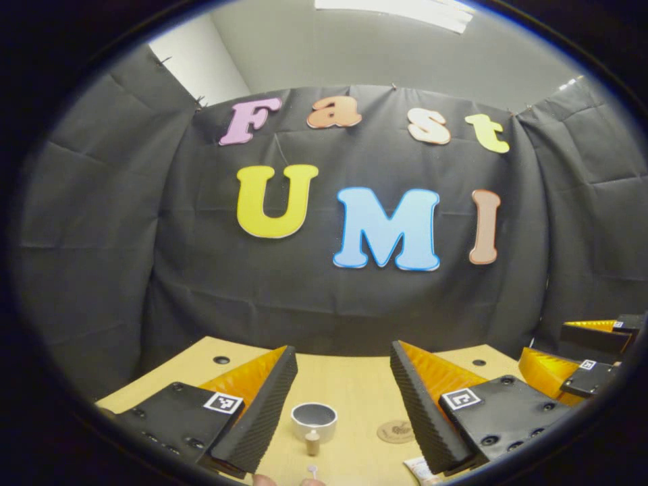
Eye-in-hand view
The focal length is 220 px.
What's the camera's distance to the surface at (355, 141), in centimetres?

The depth is 69.0 cm.

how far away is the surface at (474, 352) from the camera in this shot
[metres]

Depth: 0.605 m.

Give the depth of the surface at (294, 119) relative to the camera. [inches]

About 28.1 in.

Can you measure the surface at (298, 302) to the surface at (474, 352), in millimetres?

Straight line: 749 mm.

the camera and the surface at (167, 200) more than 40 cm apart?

Yep

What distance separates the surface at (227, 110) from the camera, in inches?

That's 29.7 in.

